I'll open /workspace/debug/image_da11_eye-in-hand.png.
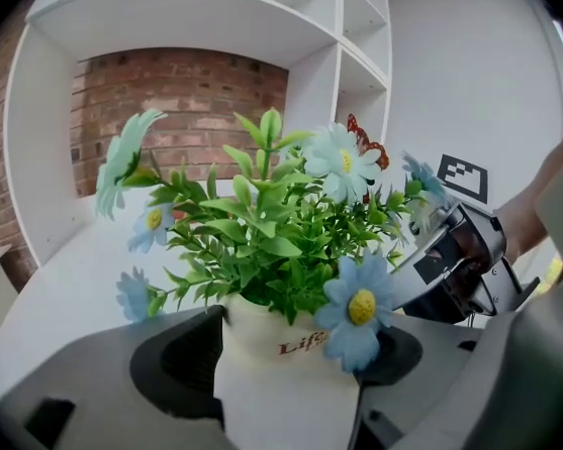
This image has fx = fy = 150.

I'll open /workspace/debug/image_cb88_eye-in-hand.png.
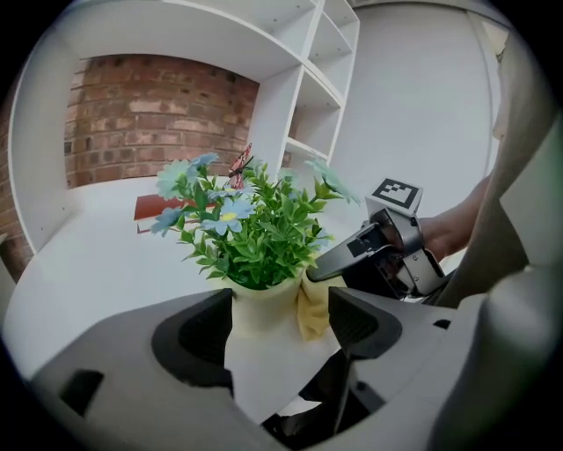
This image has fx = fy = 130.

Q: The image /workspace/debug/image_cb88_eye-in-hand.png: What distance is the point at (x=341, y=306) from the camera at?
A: approximately 69 millimeters
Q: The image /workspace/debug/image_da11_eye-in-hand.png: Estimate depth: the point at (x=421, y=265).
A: approximately 89 millimeters
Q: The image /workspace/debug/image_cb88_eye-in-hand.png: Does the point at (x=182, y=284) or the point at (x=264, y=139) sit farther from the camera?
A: the point at (x=264, y=139)
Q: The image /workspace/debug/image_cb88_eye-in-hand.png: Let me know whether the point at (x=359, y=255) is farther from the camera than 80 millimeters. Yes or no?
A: yes
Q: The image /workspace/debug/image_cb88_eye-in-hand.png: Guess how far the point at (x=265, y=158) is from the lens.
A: approximately 426 millimeters
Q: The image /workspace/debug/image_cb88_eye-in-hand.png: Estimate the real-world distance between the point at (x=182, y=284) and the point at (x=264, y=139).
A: approximately 473 millimeters
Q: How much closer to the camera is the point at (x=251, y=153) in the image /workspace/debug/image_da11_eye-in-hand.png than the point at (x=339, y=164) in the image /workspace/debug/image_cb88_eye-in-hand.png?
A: 239 millimeters
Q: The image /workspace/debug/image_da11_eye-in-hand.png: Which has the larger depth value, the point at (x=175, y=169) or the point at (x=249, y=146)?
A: the point at (x=249, y=146)
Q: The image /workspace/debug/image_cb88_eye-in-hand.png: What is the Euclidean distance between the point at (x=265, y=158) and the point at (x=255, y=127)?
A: approximately 160 millimeters
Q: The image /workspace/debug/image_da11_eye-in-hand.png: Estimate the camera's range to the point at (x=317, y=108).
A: approximately 352 millimeters
